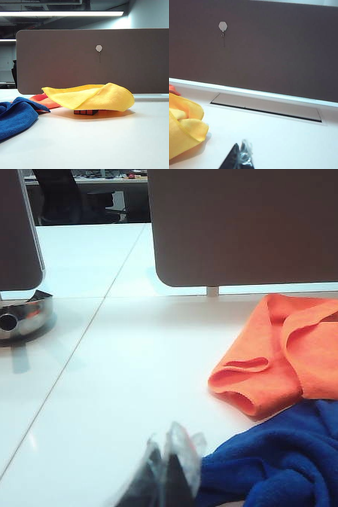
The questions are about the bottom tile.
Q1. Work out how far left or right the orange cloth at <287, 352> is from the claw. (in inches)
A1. right: 4.3

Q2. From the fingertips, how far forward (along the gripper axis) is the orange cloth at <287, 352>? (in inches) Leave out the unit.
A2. 10.2

